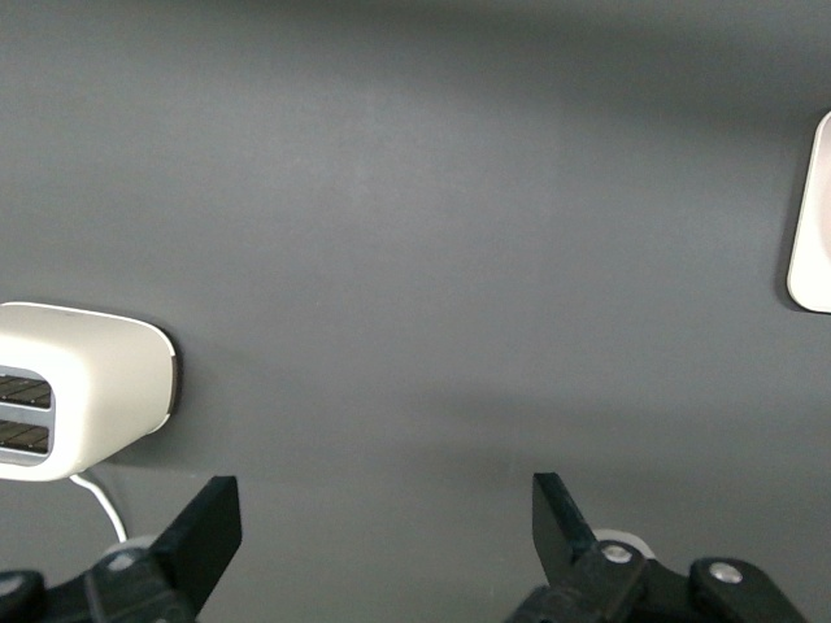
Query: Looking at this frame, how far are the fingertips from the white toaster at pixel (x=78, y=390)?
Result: About 391 millimetres straight-line.
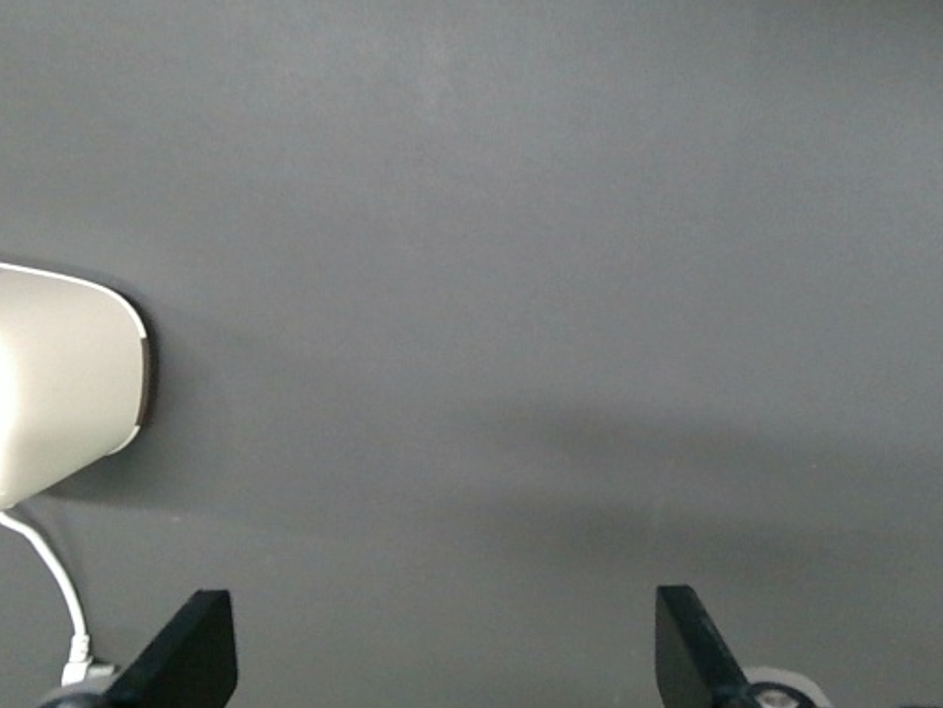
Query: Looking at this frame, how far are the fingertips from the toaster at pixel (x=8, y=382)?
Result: About 358 millimetres straight-line.
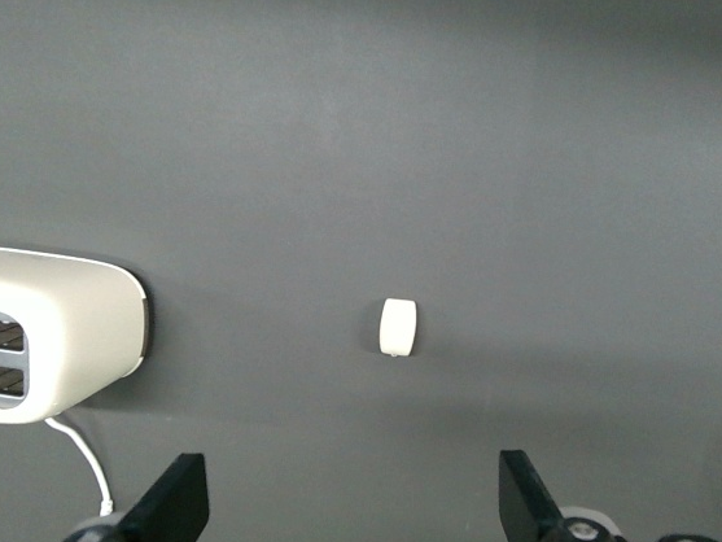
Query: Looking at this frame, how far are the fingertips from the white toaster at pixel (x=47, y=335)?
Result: About 382 millimetres straight-line.
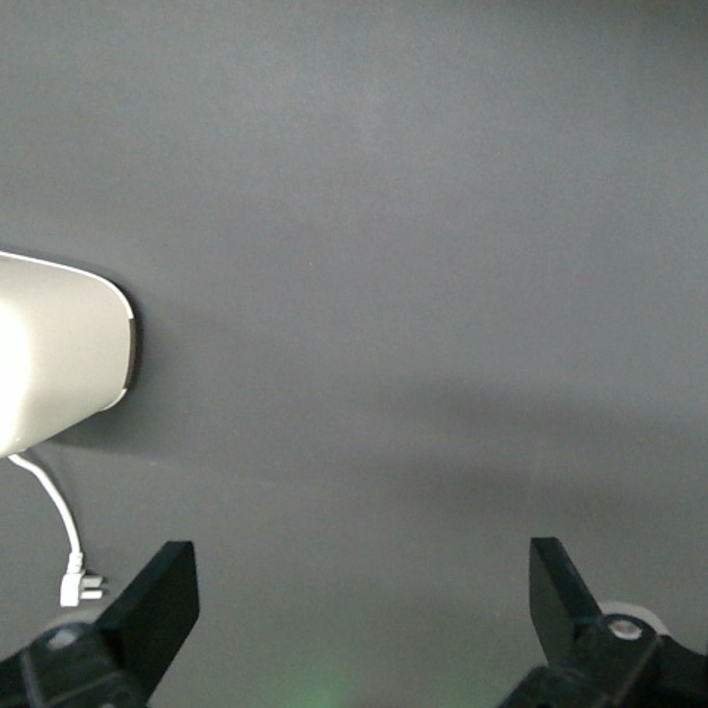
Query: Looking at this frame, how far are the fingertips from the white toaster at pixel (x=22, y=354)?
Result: About 351 millimetres straight-line.
